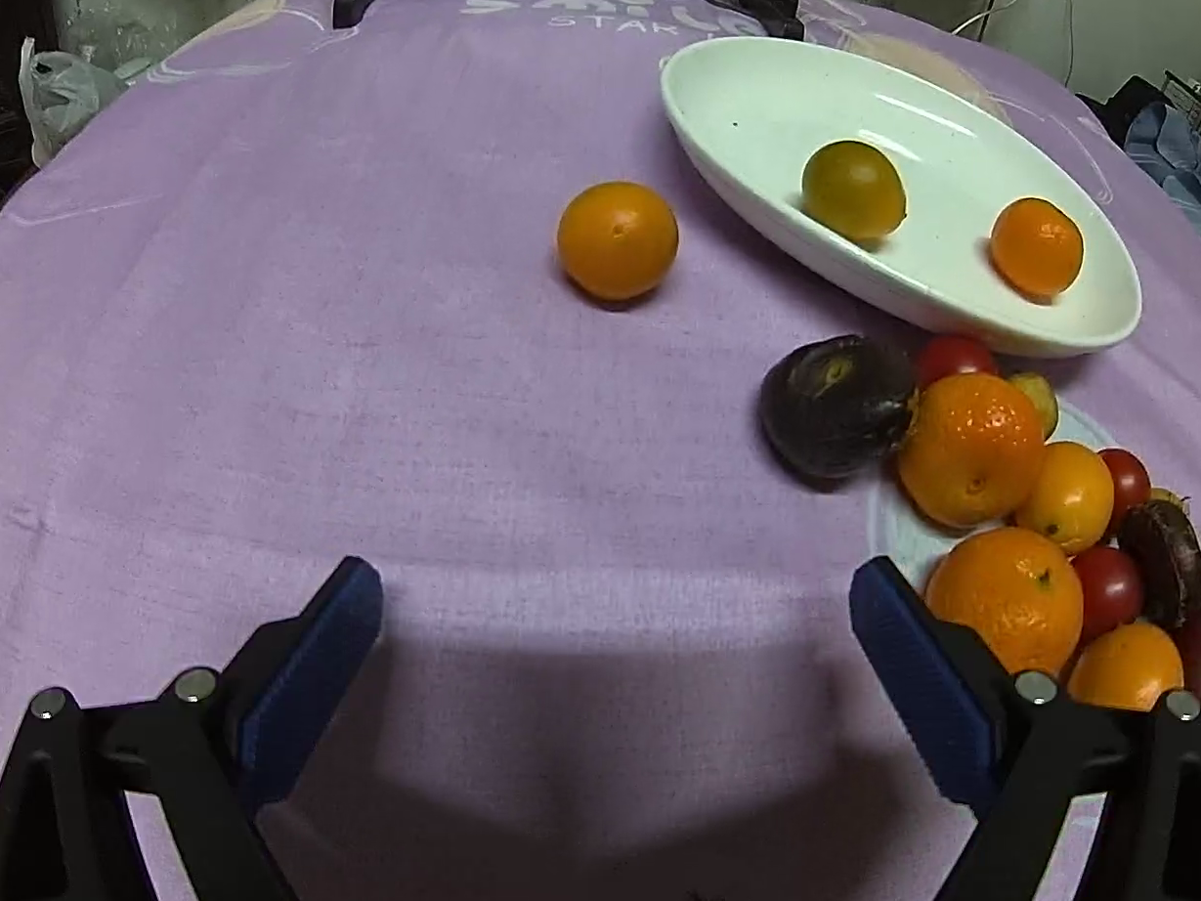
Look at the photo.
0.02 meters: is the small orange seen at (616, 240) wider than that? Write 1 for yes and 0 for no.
1
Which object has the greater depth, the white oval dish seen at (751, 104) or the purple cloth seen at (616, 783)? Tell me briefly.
The white oval dish is farther.
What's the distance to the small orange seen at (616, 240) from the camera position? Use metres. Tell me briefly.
Depth: 0.172 meters.
